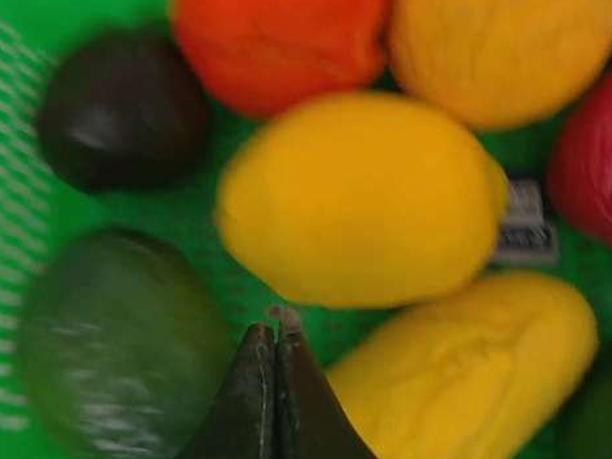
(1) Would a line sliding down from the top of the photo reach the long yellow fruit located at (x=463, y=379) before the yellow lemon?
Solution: no
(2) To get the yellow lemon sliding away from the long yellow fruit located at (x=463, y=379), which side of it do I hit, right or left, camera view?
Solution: right
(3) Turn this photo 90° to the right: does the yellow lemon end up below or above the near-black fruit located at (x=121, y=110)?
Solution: below
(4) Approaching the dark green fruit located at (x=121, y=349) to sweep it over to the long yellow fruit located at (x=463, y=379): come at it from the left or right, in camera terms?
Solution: left
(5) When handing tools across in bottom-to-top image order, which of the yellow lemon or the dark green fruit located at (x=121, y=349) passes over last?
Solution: the yellow lemon
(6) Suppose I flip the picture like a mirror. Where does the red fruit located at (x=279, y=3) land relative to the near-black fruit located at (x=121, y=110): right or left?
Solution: left
